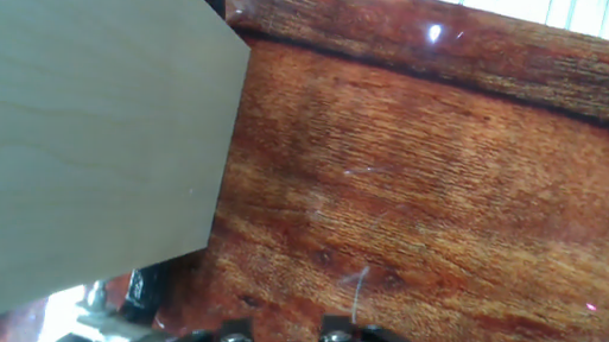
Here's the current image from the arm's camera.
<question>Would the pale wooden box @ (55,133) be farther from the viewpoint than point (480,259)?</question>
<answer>no</answer>
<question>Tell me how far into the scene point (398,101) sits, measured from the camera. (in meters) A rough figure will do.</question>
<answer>Maybe 0.43 meters.</answer>
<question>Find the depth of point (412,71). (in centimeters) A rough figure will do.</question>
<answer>That's 42 centimeters.</answer>
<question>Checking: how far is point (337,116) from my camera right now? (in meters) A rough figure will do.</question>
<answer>0.43 meters or so.</answer>
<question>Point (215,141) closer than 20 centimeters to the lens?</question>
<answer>no</answer>
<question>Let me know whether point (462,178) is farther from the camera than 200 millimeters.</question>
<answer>yes</answer>
